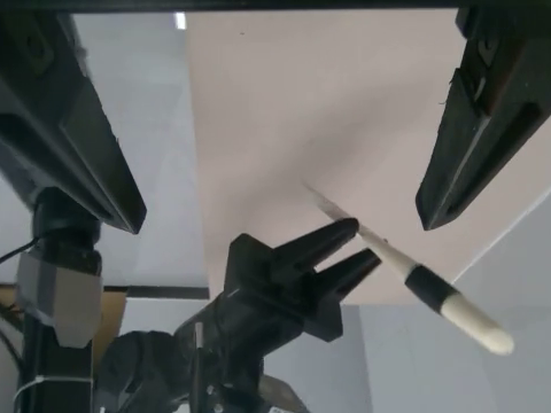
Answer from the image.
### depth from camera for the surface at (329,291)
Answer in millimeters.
roughly 311mm

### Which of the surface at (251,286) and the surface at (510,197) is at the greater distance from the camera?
the surface at (510,197)

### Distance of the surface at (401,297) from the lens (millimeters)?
roughly 911mm

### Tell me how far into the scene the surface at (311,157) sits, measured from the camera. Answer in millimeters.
roughly 543mm

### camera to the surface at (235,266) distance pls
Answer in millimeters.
roughly 296mm

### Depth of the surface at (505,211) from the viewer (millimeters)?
roughly 614mm

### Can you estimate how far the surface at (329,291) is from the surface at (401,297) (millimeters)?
roughly 676mm

